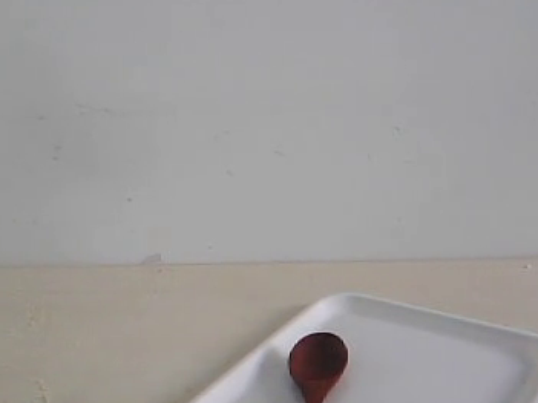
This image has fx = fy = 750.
Width of the spoon please. Tell me briefly. Something like 0.041m.
Depth estimate for the spoon, please. Tell me briefly. Roughly 0.526m.
